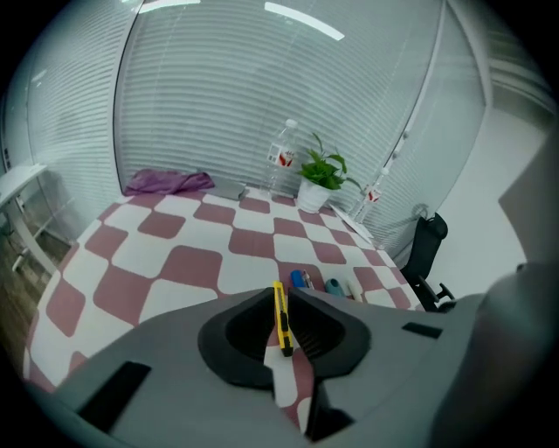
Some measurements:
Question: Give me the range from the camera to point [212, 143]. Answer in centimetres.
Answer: 35.9 centimetres

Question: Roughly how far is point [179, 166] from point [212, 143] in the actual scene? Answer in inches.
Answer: 5.8 inches

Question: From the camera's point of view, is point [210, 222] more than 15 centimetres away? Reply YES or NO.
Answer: YES

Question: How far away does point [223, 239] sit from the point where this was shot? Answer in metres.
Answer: 0.229 metres

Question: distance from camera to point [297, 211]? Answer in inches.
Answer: 15.9 inches

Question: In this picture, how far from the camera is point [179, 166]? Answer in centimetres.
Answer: 37.3 centimetres

